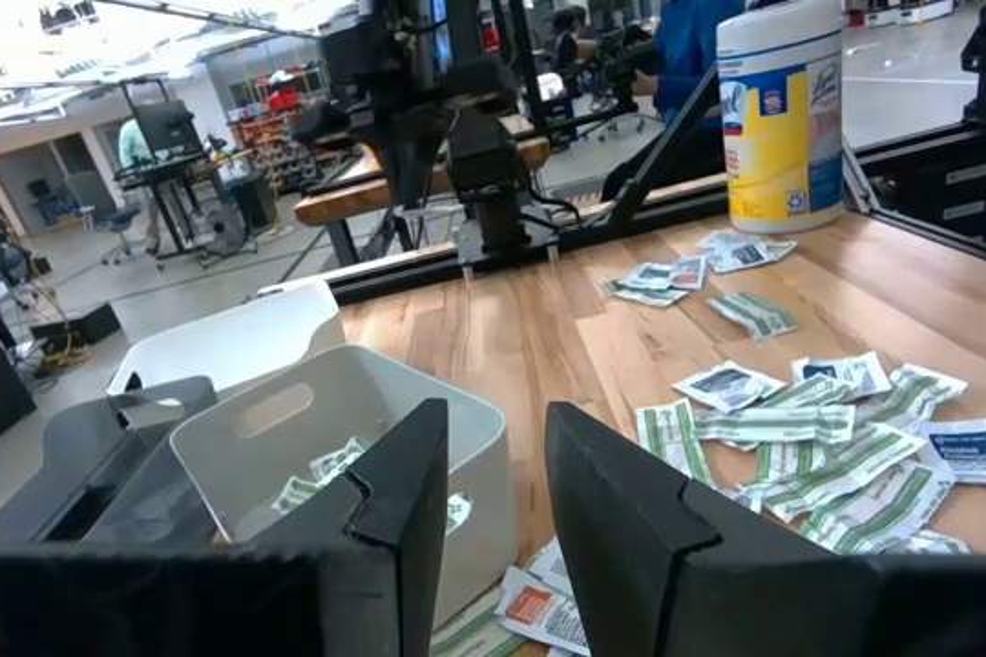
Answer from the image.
Were the white packet at pixel (x=534, y=610) swapped with the green-and-white strip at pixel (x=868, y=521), would the white packet at pixel (x=534, y=610) move toward the right side of the frame? Yes
Which vertical edge of the picture, left or right, is furthest from the green-and-white strip? Left
